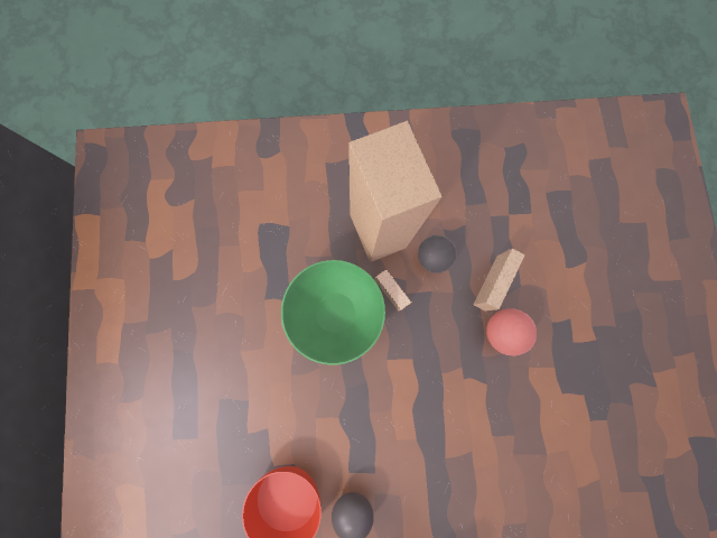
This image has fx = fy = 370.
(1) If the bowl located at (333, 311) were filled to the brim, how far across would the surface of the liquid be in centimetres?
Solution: 13.5
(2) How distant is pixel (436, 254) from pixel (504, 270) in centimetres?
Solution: 9.8
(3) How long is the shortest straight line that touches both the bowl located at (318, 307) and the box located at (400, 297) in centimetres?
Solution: 1.6
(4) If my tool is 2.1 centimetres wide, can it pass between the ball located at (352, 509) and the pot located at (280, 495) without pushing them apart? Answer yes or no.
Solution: No
